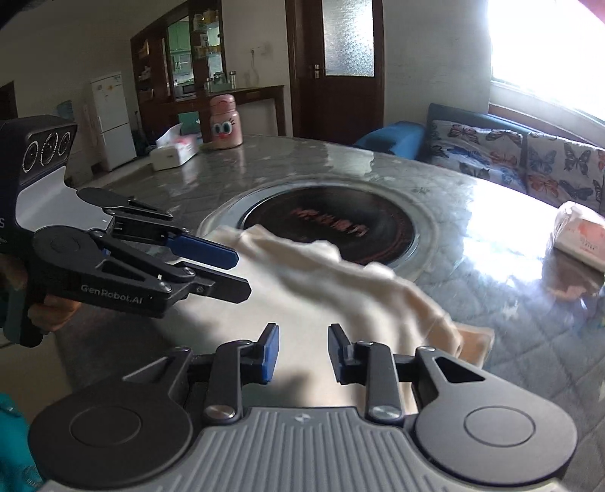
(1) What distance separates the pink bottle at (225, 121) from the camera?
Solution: 0.67 metres.
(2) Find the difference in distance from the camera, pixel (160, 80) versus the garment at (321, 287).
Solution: 2.99 metres.
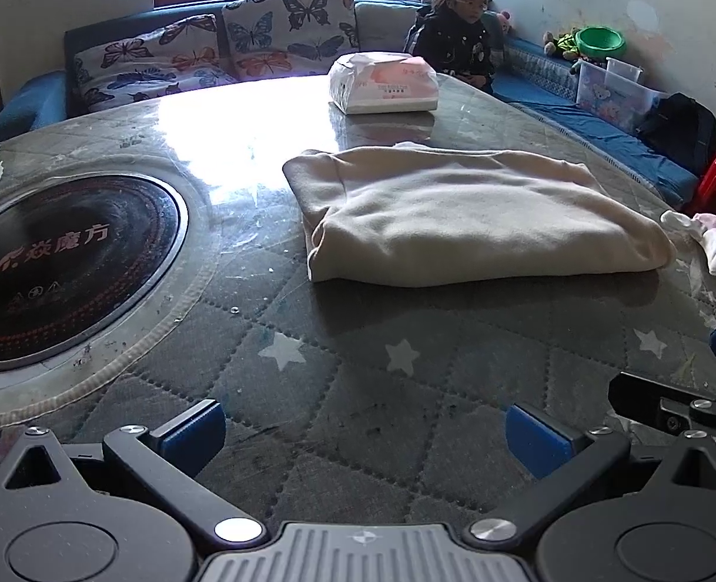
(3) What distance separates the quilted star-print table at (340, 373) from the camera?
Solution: 0.21 metres.
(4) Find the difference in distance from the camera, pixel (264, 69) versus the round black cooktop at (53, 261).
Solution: 1.40 metres.
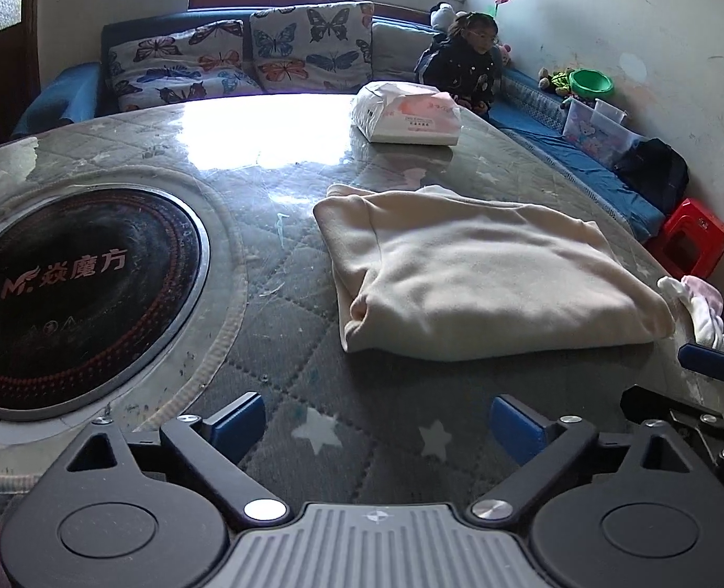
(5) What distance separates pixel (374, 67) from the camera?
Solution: 1.77 metres.
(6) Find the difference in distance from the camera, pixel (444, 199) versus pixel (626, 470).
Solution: 0.25 metres.
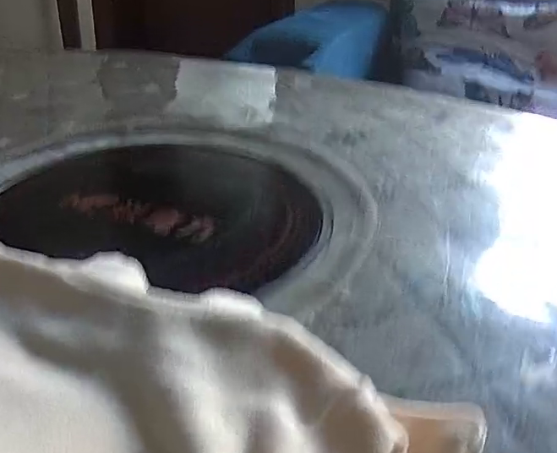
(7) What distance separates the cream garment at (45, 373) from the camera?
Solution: 0.23 metres.
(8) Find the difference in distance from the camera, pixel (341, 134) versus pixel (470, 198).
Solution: 0.09 metres.
